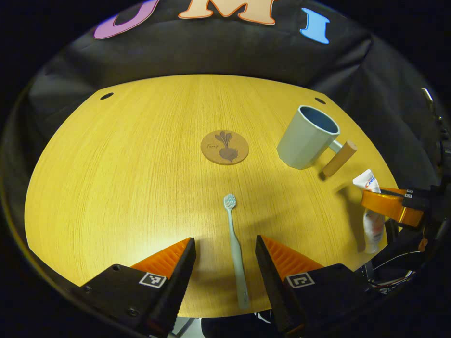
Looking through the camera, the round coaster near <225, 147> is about 10in away.
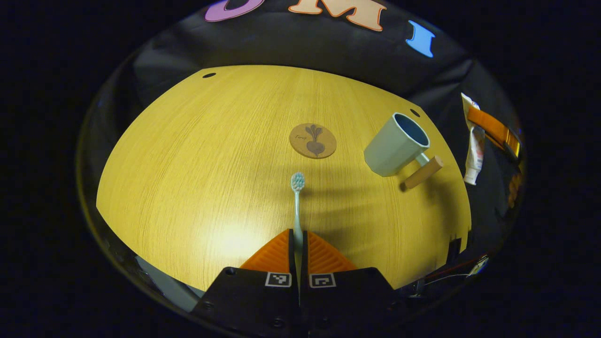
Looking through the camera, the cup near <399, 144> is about 7in away.
